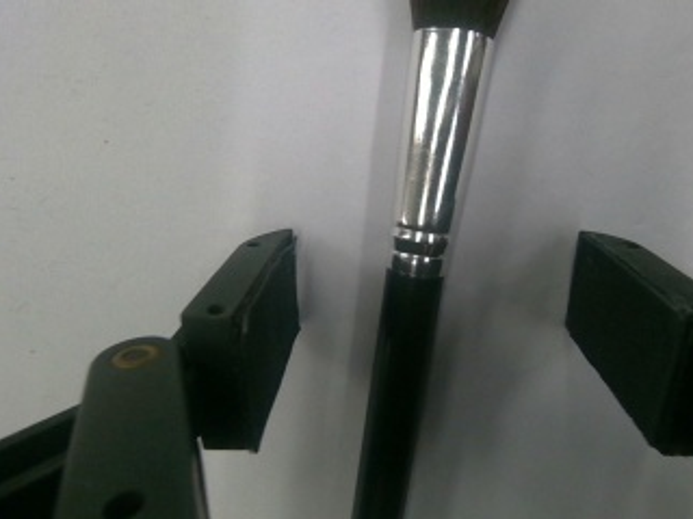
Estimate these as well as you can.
<question>So how far away from us is the brush @ (x=438, y=171) in this picture?</question>
<answer>about 9.0 centimetres</answer>
<question>Give me the range from the camera to the spot at pixel (x=92, y=331).</question>
<answer>about 11.6 centimetres</answer>
<question>Which is nearer to the camera, would you say: the spot at pixel (x=681, y=303) or the spot at pixel (x=564, y=487)?</question>
<answer>the spot at pixel (x=681, y=303)</answer>
